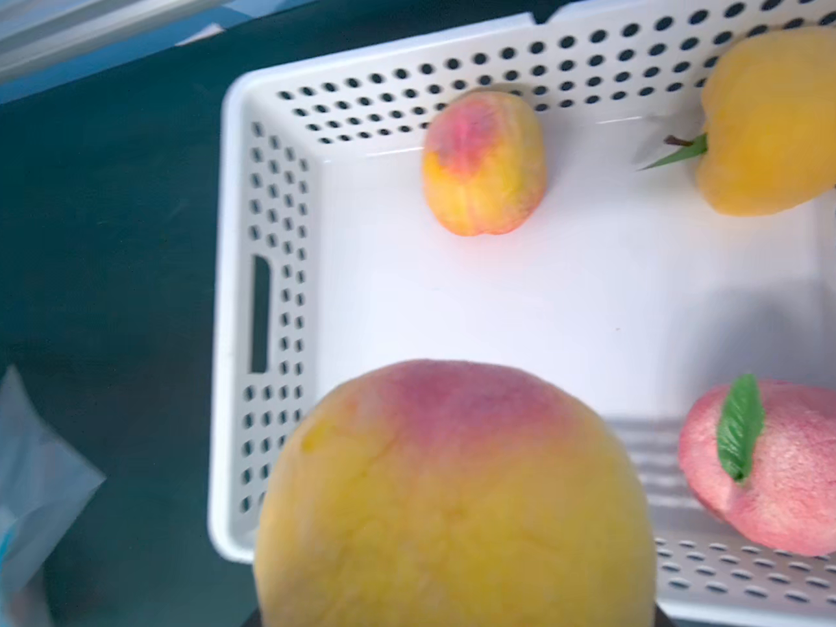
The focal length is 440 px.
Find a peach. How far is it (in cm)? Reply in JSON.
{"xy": [454, 566], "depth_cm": 5.9}
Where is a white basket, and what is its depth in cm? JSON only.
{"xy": [636, 296], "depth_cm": 26.3}
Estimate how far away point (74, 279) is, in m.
0.391
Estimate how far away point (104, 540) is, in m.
0.366
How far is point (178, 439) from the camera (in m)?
0.351
